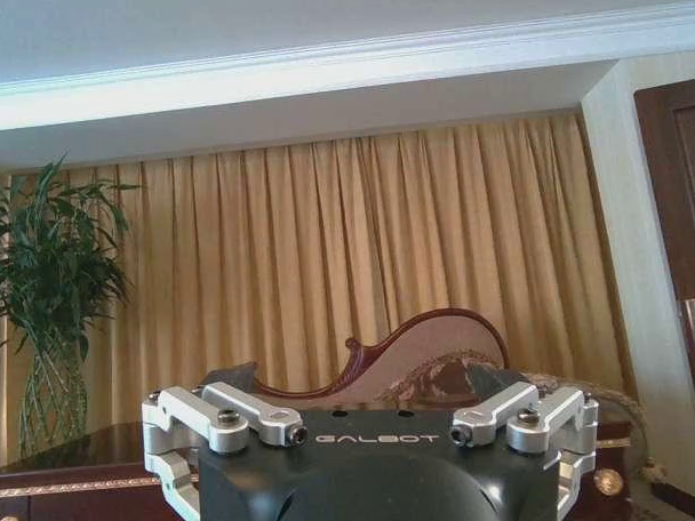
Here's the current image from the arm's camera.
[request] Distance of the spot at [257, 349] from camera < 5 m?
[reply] Yes.
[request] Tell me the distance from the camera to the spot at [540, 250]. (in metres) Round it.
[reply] ~2.9 m.
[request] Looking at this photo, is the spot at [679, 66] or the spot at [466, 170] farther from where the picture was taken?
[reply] The spot at [466, 170].
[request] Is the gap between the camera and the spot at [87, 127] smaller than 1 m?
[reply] No.
